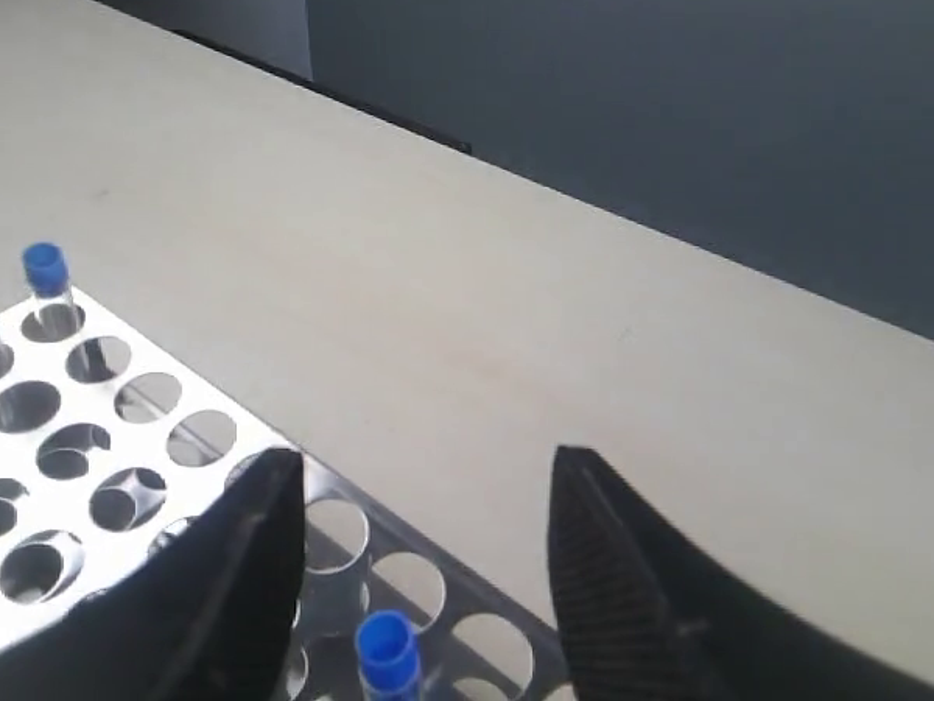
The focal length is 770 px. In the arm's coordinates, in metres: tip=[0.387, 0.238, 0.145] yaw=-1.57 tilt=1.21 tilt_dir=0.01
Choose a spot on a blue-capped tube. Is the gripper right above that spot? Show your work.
Blue-capped tube: pixel (385, 641)
Where the gripper would land: (424, 671)
Gap right in the image ~ -0.009 m
Gap up in the image ~ 0.007 m
Image right, in the arm's axes = (cos(yaw), sin(yaw)) = (cos(-1.57), sin(-1.57)) = (0.001, -1.000)
Image up, in the arm's axes = (-sin(yaw), cos(yaw)) = (1.000, 0.001)
Move = gap right * image right + gap up * image up = -0.009 * (0.001, -1.000) + 0.007 * (1.000, 0.001) = (0.007, 0.009) m
Goal = tip + move = (0.387, 0.238) + (0.007, 0.009) = (0.394, 0.247) m
Distance to move = sqrt(0.007**2 + 0.009**2) = 0.011 m
Lined up (within 0.02 m)? 0.011 < 0.02, so yes
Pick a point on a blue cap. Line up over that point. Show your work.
Blue cap: pixel (47, 270)
Where the gripper would land: (424, 671)
Gap right in the image ~ -0.118 m
Gap up in the image ~ 0.116 m
Image right, in the arm's axes = (cos(yaw), sin(yaw)) = (cos(-1.57), sin(-1.57)) = (0.001, -1.000)
Image up, in the arm's axes = (-sin(yaw), cos(yaw)) = (1.000, 0.001)
Move = gap right * image right + gap up * image up = -0.118 * (0.001, -1.000) + 0.116 * (1.000, 0.001) = (0.116, 0.118) m
Goal = tip + move = (0.387, 0.238) + (0.116, 0.118) = (0.503, 0.356) m
Distance to move = sqrt(0.116**2 + 0.118**2) = 0.165 m
Already lined up (within 0.02 m)? 0.165 >= 0.02, so no
